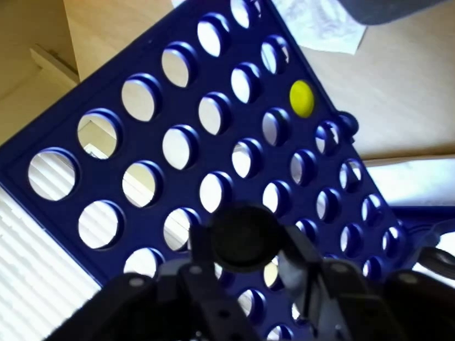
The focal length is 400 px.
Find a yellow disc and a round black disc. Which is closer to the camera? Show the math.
Yellow disc: at (302, 99), depth ≈ 28.2 cm
Round black disc: at (245, 236), depth ≈ 16.1 cm
Depths: 16.1 < 28.2
Answer: round black disc
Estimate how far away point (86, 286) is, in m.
0.649
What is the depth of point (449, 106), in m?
0.293
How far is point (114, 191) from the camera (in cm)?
20.9
